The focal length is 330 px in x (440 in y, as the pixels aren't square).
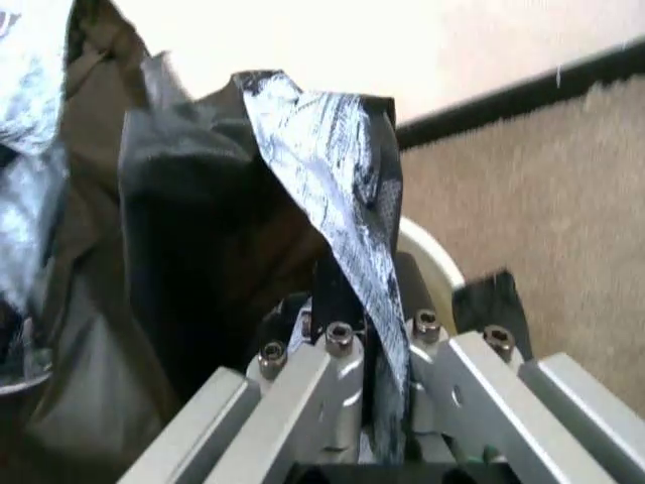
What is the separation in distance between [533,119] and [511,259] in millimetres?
197

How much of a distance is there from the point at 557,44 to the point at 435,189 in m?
0.240

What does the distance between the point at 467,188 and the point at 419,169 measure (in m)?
0.099

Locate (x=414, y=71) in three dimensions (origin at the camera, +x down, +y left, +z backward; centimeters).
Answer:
(-21.2, -15.4, -52.6)

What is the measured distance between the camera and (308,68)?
0.554 metres

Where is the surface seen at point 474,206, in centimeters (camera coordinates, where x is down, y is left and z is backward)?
(-5.2, -27.0, -56.8)

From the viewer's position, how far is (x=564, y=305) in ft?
1.483

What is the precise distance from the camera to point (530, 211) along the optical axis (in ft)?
1.686

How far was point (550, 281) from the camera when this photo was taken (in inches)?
18.50

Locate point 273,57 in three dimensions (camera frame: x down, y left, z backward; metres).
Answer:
(-0.240, 0.078, -0.553)

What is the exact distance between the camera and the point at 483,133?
599 mm

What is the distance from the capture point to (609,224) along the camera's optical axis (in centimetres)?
45.2

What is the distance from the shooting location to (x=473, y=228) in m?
0.557

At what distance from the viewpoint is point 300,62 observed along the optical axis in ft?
1.798

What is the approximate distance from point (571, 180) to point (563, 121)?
8.5 centimetres

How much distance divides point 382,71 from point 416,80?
0.190ft

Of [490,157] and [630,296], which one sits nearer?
[630,296]

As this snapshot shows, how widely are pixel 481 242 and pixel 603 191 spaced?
0.169 m

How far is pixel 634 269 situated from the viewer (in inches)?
16.61
